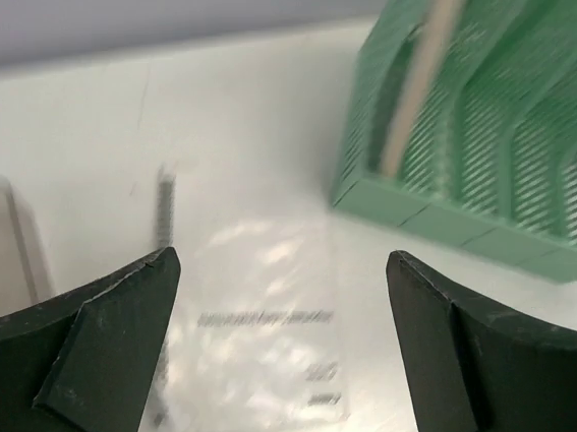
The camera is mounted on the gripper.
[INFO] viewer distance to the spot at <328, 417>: 382 mm
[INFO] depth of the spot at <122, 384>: 106 mm
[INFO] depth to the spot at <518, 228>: 405 mm
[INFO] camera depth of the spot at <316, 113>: 501 mm
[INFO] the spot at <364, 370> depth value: 406 mm
